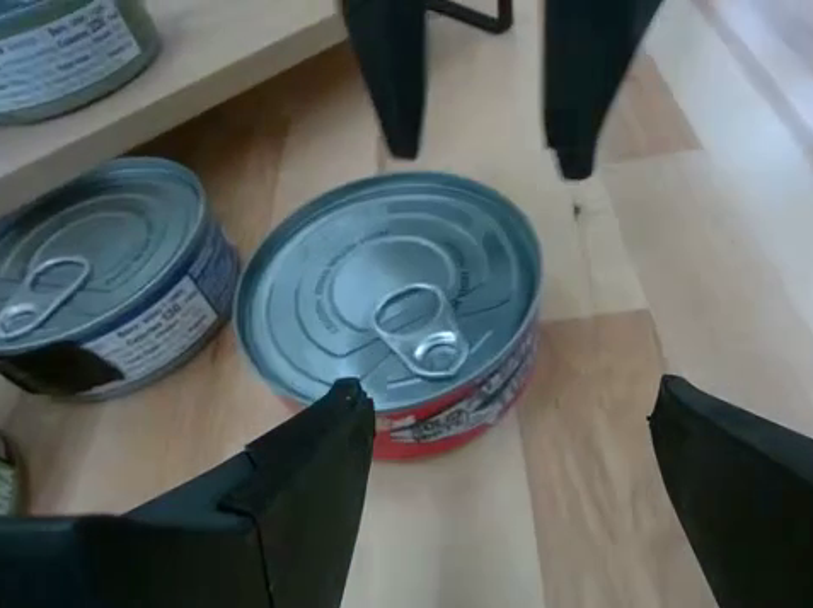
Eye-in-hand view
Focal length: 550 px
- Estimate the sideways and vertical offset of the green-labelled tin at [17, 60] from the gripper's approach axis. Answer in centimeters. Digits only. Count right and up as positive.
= [-16.2, 7.2]
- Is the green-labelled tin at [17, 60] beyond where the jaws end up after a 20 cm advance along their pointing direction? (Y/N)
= N
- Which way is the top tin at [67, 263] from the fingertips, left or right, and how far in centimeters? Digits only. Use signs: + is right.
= -13.9
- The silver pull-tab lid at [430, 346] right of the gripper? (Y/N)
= N
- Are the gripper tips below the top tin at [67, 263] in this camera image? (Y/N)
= Y
